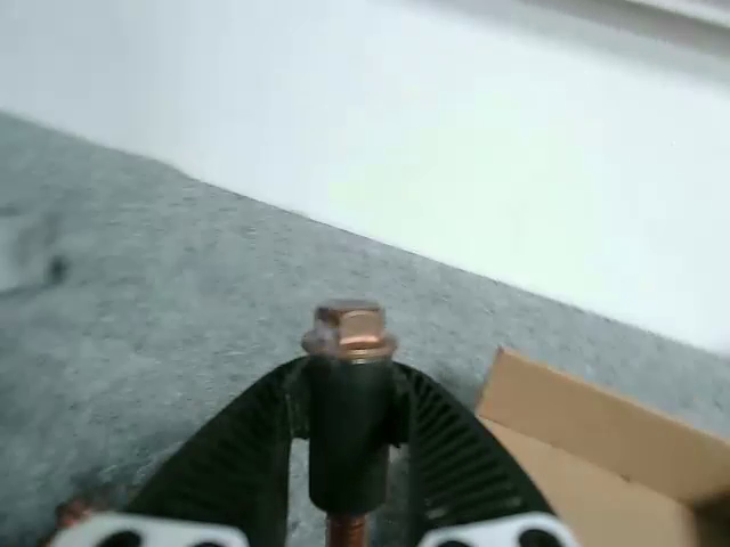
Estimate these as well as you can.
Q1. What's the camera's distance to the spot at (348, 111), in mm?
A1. Roughly 436 millimeters.

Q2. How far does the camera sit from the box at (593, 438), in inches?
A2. Roughly 11 inches.

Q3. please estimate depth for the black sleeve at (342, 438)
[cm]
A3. Roughly 11 centimeters.

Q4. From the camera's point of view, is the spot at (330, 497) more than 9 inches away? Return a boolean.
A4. False

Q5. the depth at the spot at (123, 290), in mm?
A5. Roughly 332 millimeters.

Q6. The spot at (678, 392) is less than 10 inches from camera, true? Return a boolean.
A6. False

